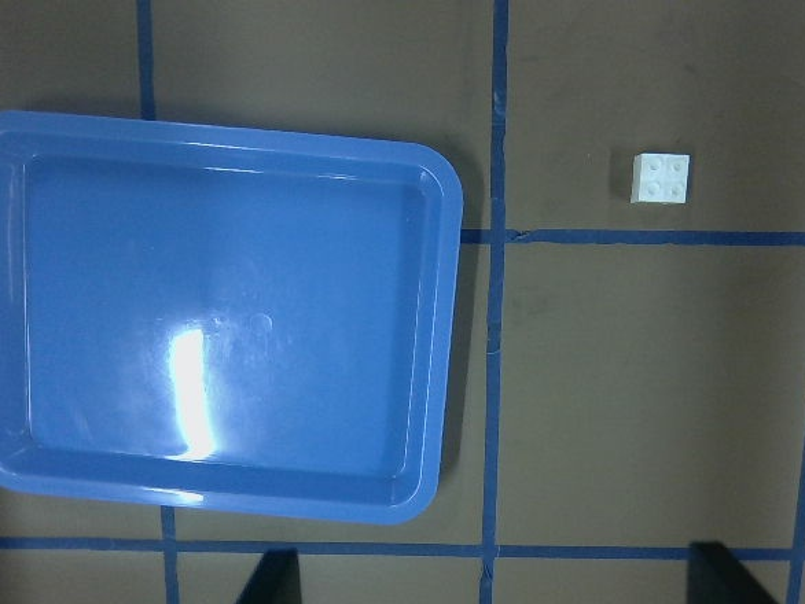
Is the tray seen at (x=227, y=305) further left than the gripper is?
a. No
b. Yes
b
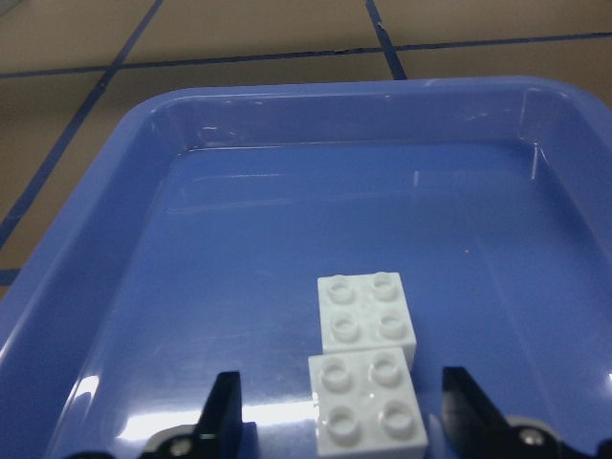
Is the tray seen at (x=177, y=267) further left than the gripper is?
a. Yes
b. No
a
